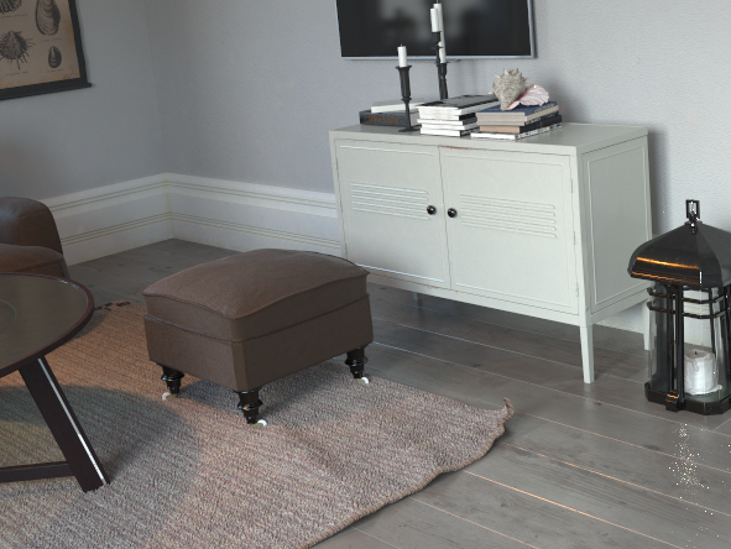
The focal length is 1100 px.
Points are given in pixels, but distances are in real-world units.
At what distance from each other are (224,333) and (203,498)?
52cm

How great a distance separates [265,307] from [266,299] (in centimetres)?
3

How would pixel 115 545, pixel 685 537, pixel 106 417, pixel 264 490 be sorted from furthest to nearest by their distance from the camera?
pixel 106 417
pixel 264 490
pixel 115 545
pixel 685 537

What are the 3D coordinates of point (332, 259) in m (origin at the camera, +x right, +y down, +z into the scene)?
(-0.11, -0.05, 3.58)

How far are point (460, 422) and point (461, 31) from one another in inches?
63.2

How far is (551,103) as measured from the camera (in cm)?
359

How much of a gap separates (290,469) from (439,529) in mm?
528

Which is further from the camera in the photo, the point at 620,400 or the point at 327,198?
the point at 327,198

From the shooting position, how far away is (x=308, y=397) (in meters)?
3.55

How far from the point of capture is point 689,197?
3.58 meters

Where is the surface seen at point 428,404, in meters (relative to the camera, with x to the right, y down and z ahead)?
(0.19, 0.40, 3.38)

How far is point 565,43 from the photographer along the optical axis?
12.5 feet

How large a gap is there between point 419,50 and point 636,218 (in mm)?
1248

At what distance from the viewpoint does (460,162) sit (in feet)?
11.8

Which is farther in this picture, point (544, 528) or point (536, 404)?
point (536, 404)

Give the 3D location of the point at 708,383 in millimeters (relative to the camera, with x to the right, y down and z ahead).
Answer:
(976, 312, 3108)

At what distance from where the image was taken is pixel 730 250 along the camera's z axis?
3.05 metres

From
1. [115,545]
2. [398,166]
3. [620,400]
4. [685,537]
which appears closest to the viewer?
[685,537]

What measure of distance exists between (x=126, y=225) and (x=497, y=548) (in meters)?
3.74

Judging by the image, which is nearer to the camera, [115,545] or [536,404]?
[115,545]

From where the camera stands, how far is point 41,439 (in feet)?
11.3

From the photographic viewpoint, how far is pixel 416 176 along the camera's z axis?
3780mm

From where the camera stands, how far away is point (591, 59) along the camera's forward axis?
3731mm
